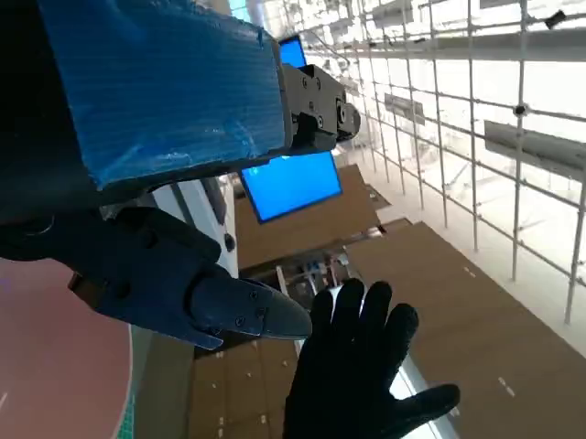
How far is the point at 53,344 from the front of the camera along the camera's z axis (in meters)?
0.27
